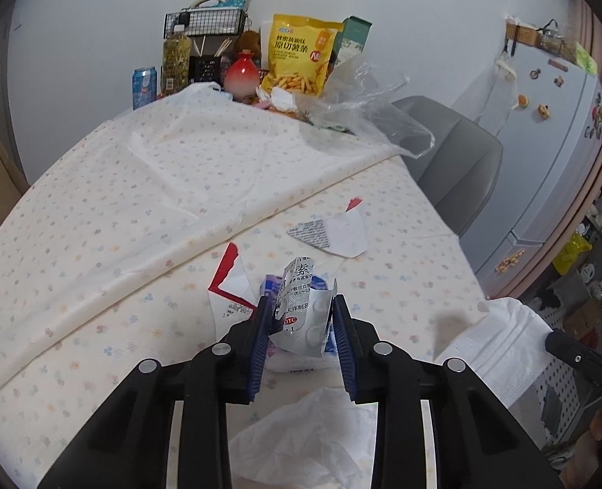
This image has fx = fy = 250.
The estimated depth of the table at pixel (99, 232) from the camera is one hundred ninety-five millimetres.
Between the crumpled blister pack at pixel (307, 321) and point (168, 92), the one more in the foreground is the crumpled blister pack at pixel (307, 321).
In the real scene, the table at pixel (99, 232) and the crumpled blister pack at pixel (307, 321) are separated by two hundred thirty-four millimetres, point to point.
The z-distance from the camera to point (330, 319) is one hundred sixteen millimetres.
